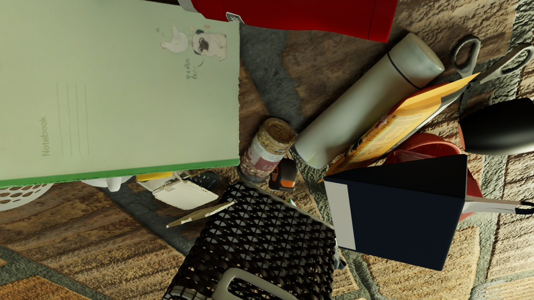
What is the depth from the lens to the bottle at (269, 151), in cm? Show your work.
Edges: (286, 122), (243, 180)
Physical size across the view ≈ 11.4 cm
Size in the image = √((286 - 243)² + (180 - 122)²) = 72 px
Focal length ≈ 380 px
Depth = focal length · physical size / size in the image = 380 · 11.4 / 72 = 60.2 cm
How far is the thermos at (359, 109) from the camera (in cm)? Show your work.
Edges: (299, 155), (430, 48)
Physical size across the view ≈ 24.1 cm
Size in the image = √((430 - 299)² + (155 - 48)²) = 169 px
Depth = focal length · physical size / size in the image = 380 · 24.1 / 169 = 54.2 cm
